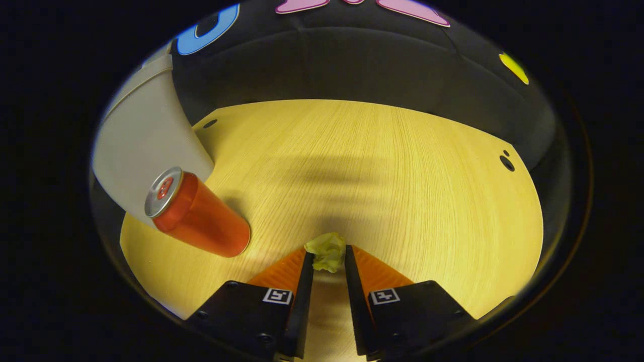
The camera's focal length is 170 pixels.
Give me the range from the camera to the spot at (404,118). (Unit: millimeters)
About 288 millimeters.
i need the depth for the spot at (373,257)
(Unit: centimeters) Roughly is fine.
About 11 centimeters.
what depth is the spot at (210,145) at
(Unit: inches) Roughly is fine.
About 12 inches.
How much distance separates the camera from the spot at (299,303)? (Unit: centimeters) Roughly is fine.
About 6 centimeters.
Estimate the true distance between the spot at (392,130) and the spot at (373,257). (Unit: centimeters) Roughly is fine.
About 25 centimeters.
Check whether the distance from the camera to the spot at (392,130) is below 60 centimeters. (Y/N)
Y.
